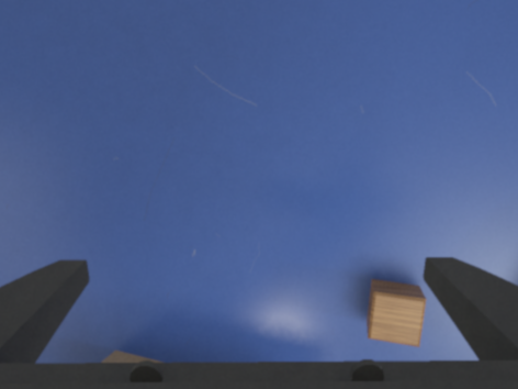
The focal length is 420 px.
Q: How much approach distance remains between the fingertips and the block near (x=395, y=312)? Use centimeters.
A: 8.3 centimeters ahead.
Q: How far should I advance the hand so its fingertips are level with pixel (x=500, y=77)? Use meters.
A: About 0.123 meters along the axis.
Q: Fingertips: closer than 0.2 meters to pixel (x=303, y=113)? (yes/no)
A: Yes.
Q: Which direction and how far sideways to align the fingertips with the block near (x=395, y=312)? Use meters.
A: It's 0.073 meters to the right.
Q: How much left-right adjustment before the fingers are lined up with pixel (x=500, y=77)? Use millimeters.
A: I'd say 127 millimeters to the right.
